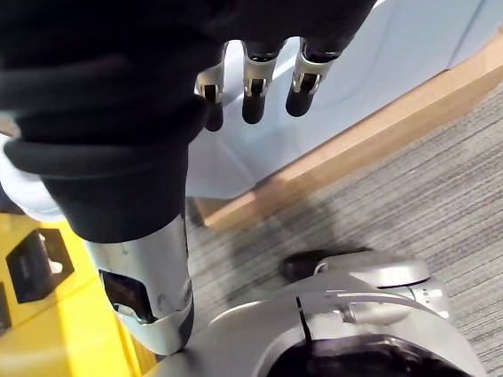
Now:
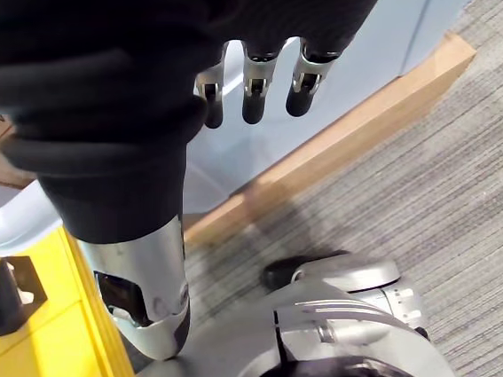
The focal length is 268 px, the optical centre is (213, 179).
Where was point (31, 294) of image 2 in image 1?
[60, 265]
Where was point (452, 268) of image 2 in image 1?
[482, 274]
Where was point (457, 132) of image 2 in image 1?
[500, 133]
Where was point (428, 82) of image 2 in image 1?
[477, 77]
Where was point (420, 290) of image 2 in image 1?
[448, 293]
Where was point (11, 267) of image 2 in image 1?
[43, 238]
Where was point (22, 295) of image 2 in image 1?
[52, 265]
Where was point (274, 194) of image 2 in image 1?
[299, 186]
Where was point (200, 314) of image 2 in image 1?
[217, 298]
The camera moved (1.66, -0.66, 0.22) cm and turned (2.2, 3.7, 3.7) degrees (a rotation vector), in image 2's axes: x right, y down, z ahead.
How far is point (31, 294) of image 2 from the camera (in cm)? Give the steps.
Same point in image 1: (60, 265)
Lens distortion: small
Without the rotation = (60, 265) rotated by (-2.2, -3.7, -3.7) degrees = (40, 291)
Disparity in x = 40 - 31 = 9 px, too small to triangulate
Estimated depth: about 48.9 cm
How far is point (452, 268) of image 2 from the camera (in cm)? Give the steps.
Same point in image 1: (482, 274)
Lens distortion: too large to triangulate
Estimated depth: about 46.7 cm
